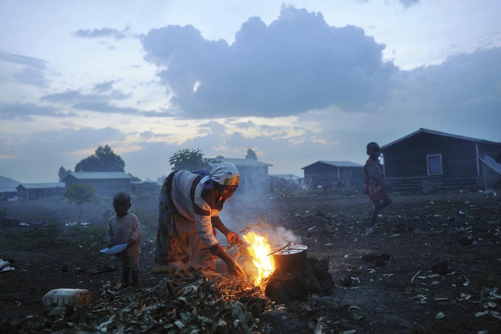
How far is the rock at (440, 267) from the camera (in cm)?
426.6
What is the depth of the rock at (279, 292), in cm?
367.0
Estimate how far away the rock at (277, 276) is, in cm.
398.2
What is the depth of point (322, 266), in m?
4.234
